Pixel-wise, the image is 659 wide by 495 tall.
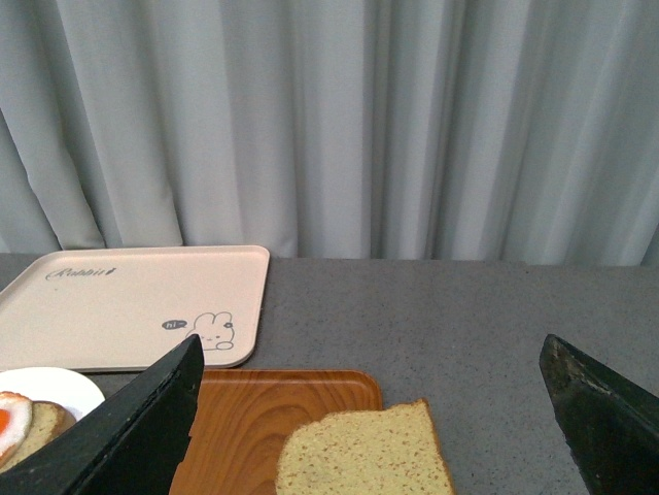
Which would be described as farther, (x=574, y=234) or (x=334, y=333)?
(x=574, y=234)

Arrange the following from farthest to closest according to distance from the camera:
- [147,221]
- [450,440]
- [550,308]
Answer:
[147,221]
[550,308]
[450,440]

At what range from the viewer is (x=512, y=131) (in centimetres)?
58.8

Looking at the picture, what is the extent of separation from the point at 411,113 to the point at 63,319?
561mm

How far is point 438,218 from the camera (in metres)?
0.68

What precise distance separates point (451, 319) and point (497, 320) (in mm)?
62

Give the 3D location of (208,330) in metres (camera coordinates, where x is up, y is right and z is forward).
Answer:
(-0.101, -0.157, 0.530)

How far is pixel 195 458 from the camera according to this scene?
37.9 cm

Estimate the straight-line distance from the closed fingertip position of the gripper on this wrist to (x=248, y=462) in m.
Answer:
0.33

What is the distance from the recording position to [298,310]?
56.6cm

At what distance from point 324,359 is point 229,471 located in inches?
6.43

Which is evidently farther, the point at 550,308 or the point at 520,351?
the point at 550,308

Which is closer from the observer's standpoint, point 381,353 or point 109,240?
point 381,353

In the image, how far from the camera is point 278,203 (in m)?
0.65

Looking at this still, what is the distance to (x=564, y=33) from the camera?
0.54 metres

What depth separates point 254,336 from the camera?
509mm

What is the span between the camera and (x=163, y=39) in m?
0.54

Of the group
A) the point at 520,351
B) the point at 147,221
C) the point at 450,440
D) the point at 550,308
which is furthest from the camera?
the point at 147,221

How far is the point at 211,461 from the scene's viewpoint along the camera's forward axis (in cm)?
37.6

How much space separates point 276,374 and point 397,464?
168 mm

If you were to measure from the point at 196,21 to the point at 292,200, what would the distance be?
27.3 centimetres

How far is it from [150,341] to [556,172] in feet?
2.03

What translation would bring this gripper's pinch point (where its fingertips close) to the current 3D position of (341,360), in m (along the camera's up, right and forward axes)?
(-0.105, 0.006, 0.385)

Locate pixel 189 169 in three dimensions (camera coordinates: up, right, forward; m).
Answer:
(0.127, -0.214, 0.626)

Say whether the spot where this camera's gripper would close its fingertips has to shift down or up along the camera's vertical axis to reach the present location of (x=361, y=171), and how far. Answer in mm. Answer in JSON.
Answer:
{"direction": "up", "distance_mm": 143}

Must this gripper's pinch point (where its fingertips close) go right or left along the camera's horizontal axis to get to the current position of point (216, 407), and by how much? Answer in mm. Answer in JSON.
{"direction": "left", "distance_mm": 126}

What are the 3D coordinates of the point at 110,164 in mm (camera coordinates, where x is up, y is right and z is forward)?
(128, -318, 592)
